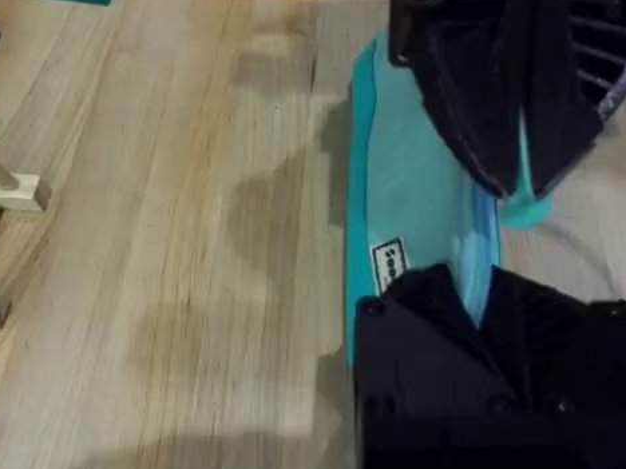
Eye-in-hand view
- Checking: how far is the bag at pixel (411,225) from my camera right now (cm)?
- 22 cm
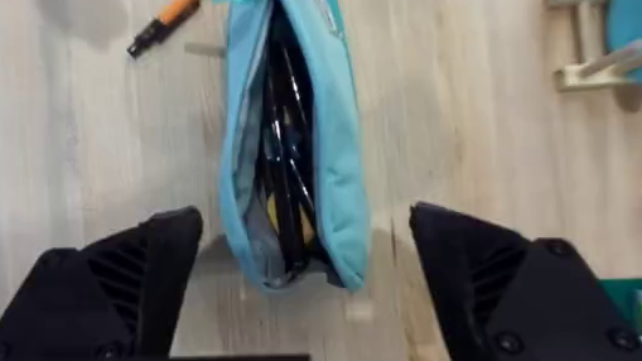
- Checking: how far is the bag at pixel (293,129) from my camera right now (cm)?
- 31 cm
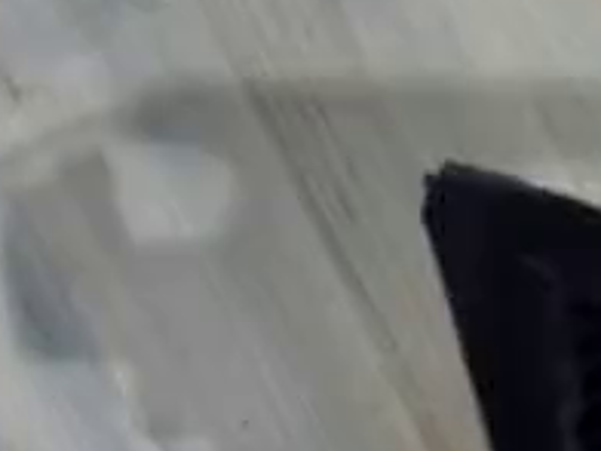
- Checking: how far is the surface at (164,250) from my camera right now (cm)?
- 41 cm
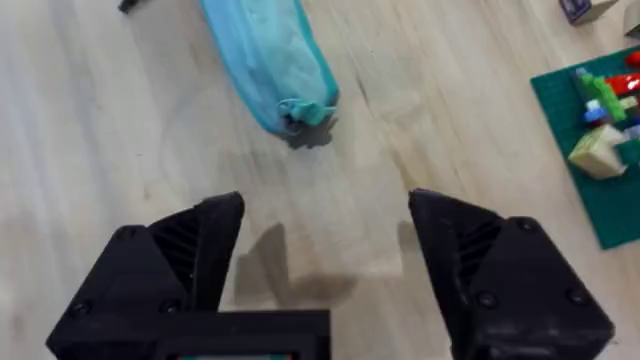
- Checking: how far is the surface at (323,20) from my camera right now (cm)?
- 35 cm
